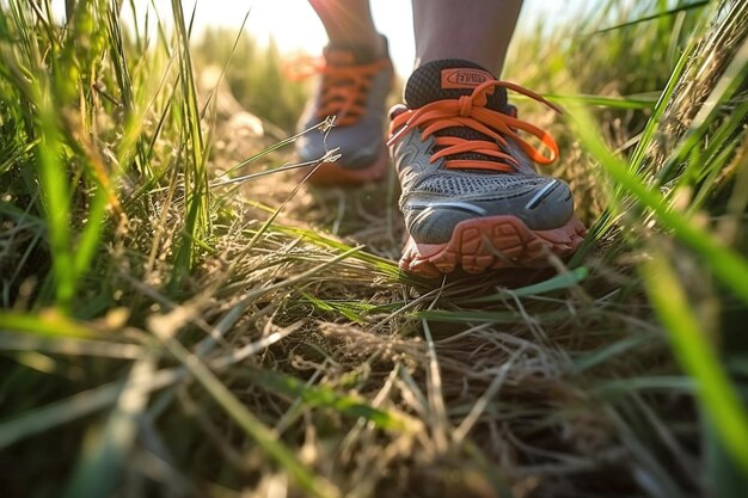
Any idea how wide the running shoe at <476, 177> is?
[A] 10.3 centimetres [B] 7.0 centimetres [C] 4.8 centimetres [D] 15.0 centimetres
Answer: [A] 10.3 centimetres
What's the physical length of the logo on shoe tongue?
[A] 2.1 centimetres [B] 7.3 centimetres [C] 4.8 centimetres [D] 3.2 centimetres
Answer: [D] 3.2 centimetres
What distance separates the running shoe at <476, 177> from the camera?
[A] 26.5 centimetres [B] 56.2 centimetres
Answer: [B] 56.2 centimetres
